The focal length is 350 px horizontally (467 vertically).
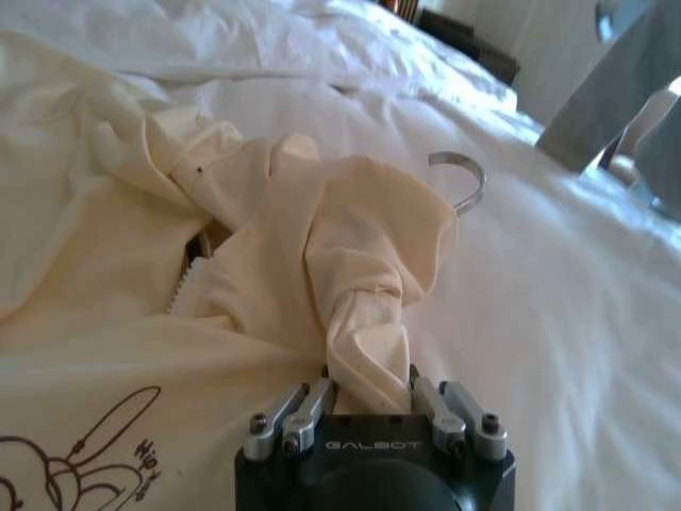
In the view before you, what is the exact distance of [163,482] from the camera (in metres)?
0.16

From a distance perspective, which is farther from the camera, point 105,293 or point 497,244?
point 497,244

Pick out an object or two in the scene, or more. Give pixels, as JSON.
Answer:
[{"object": "clothes hanger", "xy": [481, 174]}]

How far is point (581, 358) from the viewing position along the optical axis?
336mm

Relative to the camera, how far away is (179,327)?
0.20m

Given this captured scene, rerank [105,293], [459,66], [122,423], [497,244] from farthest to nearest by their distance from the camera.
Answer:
[459,66] → [497,244] → [105,293] → [122,423]

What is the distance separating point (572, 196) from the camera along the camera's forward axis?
0.72 m

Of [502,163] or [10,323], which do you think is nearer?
[10,323]

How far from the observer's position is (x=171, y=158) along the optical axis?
0.25 m

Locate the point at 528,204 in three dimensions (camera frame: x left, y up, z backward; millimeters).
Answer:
(-308, 73, -582)

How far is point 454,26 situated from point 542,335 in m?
2.81

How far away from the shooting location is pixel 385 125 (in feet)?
1.87

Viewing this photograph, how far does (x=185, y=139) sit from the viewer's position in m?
0.26

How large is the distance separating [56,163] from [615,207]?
1.01 m

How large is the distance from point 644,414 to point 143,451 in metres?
0.39

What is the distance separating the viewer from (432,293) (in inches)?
13.16

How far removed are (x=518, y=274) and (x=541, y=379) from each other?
131mm

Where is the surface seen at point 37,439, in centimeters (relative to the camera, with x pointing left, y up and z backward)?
(13.8, -5.9, -15.4)
